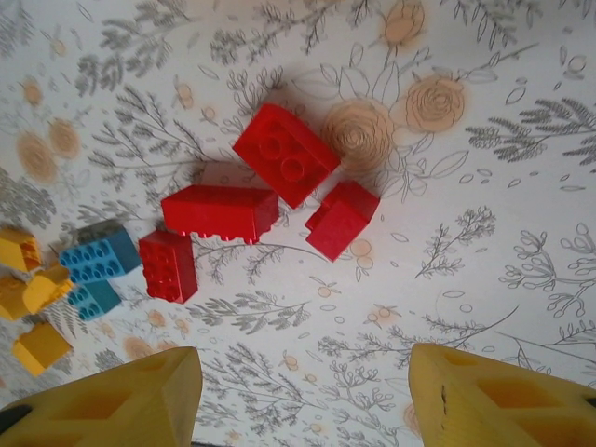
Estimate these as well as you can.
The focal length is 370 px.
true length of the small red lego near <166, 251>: 5cm
